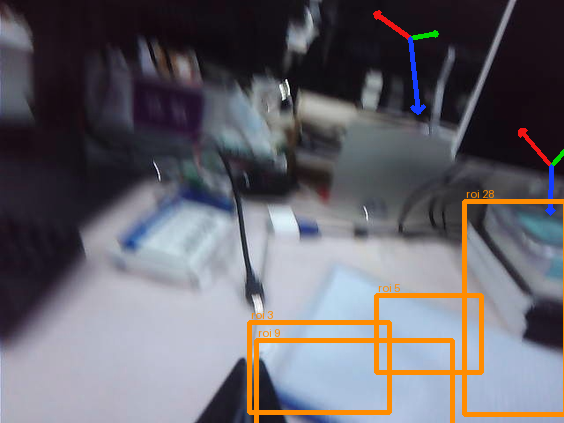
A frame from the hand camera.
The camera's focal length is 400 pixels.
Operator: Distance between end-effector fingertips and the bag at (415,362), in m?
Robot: 0.371
